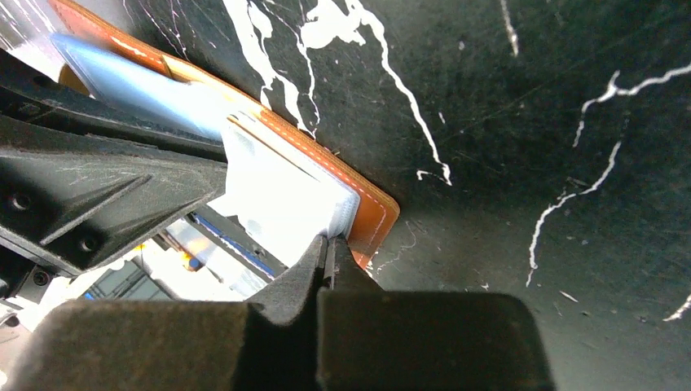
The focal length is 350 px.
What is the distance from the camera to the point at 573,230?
75 mm

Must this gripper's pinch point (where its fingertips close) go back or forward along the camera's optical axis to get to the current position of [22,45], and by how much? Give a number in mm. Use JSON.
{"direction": "forward", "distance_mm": 168}

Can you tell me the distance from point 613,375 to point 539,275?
0.143 feet

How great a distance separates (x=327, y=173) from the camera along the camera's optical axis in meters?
0.119

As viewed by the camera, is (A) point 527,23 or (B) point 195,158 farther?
(B) point 195,158

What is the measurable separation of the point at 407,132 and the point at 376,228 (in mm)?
48

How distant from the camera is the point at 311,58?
8.9cm

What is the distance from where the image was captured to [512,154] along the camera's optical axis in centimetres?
7.2

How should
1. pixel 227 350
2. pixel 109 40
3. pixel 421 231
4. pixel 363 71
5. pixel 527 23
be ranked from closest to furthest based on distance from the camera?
pixel 227 350 → pixel 527 23 → pixel 363 71 → pixel 421 231 → pixel 109 40

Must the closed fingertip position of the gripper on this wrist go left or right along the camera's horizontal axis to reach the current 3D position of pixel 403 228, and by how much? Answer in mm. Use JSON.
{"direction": "right", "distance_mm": 27}

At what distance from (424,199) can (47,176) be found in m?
0.138

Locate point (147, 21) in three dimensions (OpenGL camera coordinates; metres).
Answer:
(-0.075, 0.067, -0.132)

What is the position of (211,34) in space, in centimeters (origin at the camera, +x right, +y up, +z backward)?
(-4.2, 5.2, -11.0)

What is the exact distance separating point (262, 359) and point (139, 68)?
0.431ft

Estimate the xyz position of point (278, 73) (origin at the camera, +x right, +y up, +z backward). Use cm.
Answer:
(-2.0, 3.7, -10.3)

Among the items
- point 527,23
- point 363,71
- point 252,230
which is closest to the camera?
point 527,23

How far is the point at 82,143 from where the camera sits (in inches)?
5.07

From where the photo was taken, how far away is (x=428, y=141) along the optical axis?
0.276ft

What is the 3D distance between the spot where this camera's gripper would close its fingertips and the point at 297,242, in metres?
0.024

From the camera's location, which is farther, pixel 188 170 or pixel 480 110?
pixel 188 170

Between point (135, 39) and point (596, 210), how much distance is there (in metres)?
0.159

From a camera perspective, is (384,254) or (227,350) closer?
(227,350)

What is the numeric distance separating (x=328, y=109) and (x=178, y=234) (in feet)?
2.239

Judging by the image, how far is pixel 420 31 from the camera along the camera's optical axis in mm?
65

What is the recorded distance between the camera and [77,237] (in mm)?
151

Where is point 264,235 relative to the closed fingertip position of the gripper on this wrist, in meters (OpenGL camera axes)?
(-0.034, -0.001, -0.031)

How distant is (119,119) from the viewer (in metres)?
0.144
